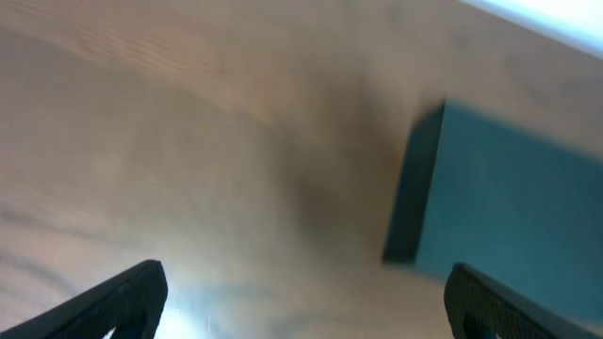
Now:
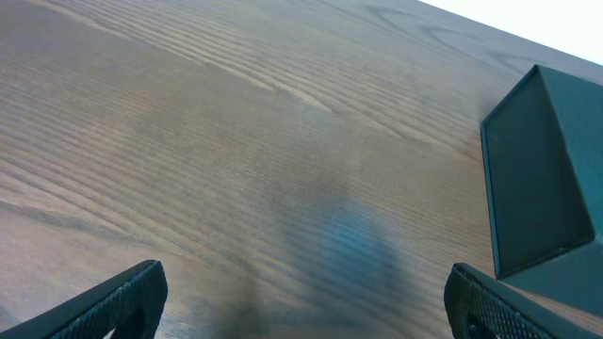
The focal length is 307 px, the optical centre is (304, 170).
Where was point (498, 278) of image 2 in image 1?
[380, 261]
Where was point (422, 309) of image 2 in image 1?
[321, 282]
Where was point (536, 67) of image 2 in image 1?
[444, 101]
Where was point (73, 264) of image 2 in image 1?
[104, 262]
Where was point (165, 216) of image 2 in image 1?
[155, 227]
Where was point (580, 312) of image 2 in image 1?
[431, 280]
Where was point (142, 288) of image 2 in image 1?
on the gripper
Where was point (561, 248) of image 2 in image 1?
[403, 258]
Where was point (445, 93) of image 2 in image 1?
[387, 93]
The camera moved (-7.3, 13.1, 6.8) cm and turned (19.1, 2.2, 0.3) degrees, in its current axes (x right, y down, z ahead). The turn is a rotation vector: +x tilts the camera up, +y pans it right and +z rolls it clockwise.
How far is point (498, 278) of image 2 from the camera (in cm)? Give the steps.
In image 1: (380, 261)
Lens distortion: small
With the camera's turn undone = (380, 261) rotated by (-19.1, -2.2, -0.3) degrees = (381, 388)
Disparity in x = 381 - 498 = -117 px
Pixels from centre = 381 - 304 = 77 px
Depth = (focal length * move right - pixels from centre * move ahead) / disparity = (307 * (-7.3) - 77 * 6.8) / (-117) = (-2241.1 - 523.6) / (-117) = -2764.7 / (-117) = 23.6 cm
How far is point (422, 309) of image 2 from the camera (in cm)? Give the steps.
In image 1: (321, 282)
Lens distortion: small
With the camera's turn undone = (321, 282) rotated by (-19.1, -2.2, -0.3) degrees = (312, 419)
Disparity in x = 312 - 422 = -110 px
Pixels from centre = 312 - 304 = 8 px
Depth = (focal length * move right - pixels from centre * move ahead) / disparity = (307 * (-7.3) - 8 * 6.8) / (-110) = (-2241.1 - 54.4) / (-110) = -2295.5 / (-110) = 20.9 cm
